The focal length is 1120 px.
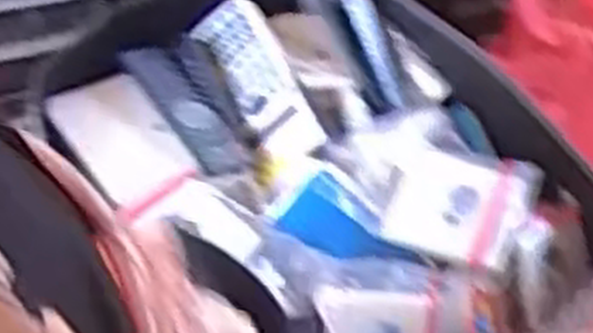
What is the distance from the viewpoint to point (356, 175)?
88.7cm

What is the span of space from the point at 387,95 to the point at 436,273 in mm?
225

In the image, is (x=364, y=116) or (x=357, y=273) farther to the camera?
(x=364, y=116)

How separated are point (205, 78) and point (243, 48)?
41 mm

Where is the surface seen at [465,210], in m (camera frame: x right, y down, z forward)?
(0.126, 0.033, 0.837)

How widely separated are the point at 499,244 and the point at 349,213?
4.52 inches

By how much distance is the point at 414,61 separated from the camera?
3.203 ft

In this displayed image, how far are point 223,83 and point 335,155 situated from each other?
0.122m

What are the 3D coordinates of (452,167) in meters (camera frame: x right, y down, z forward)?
(0.121, 0.001, 0.866)

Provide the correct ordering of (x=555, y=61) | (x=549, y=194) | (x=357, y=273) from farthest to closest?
1. (x=555, y=61)
2. (x=549, y=194)
3. (x=357, y=273)

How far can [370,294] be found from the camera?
78.9 cm

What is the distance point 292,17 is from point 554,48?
1.067ft

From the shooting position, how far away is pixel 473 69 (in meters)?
0.952

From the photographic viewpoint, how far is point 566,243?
0.844 m

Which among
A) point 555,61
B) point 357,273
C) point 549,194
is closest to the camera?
point 357,273

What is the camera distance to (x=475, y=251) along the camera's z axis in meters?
0.818

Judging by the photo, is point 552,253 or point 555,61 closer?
point 552,253

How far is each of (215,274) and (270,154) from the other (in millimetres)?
558

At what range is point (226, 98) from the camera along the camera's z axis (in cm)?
94.0

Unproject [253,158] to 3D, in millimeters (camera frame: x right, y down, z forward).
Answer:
(-36, -6, 931)

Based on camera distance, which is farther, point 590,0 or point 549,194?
point 590,0

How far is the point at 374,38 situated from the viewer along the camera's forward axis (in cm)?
97.0

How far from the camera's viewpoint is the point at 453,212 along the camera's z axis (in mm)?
839
